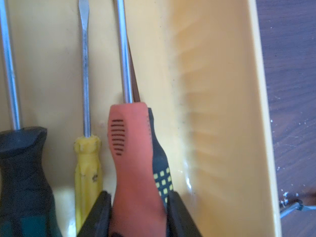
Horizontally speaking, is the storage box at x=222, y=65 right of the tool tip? Yes.
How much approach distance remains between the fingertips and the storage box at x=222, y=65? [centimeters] 4.2 centimeters.
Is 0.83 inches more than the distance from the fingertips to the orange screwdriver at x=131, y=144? No.
